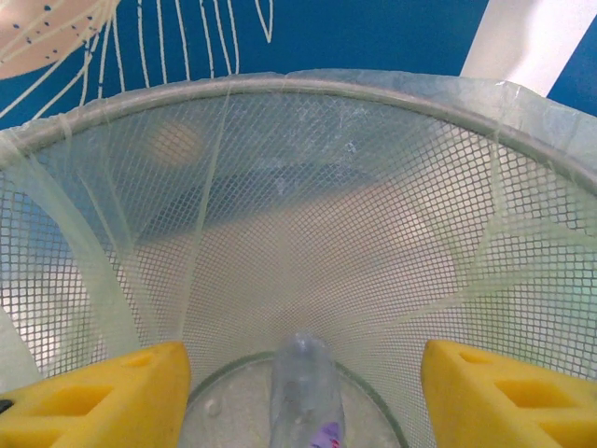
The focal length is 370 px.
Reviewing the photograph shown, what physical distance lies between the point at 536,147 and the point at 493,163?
0.66 inches

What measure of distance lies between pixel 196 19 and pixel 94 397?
0.614 feet

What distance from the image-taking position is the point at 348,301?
0.882ft

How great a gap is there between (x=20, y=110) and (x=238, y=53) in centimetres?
12.0

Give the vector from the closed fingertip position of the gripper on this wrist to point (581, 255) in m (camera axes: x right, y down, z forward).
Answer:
(0.103, -0.023, 0.041)

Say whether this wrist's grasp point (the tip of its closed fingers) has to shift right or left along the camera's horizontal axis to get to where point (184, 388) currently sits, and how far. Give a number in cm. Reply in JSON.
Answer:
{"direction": "left", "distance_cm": 3.0}

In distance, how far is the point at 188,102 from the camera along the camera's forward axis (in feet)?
0.52

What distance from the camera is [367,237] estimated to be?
22.2 centimetres

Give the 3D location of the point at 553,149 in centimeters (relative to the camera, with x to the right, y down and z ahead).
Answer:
(9.6, -2.8, 13.7)

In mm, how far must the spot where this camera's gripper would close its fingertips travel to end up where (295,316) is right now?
207

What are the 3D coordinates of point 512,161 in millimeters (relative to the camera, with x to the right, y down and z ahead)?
(87, -25, 148)

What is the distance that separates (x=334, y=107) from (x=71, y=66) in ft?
0.45

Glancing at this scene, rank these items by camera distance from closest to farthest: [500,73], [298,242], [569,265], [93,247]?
[569,265] → [93,247] → [298,242] → [500,73]

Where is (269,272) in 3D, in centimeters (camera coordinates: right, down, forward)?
(-2.1, 3.4, 25.8)

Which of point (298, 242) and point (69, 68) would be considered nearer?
point (69, 68)

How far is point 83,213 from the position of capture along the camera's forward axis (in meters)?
0.15

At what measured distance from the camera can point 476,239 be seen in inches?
6.80

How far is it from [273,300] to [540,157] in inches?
7.77

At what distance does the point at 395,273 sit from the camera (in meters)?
0.23

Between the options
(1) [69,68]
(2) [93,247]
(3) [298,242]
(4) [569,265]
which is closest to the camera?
(4) [569,265]

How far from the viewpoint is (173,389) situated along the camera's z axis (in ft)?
0.28

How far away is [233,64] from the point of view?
0.717ft

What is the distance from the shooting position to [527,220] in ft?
0.49

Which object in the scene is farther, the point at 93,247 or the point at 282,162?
the point at 282,162

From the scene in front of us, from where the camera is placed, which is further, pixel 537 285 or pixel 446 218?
pixel 446 218

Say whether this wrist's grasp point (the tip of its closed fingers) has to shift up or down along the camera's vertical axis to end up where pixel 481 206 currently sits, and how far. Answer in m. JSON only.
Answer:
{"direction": "up", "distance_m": 0.042}

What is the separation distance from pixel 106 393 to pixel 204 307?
0.623ft
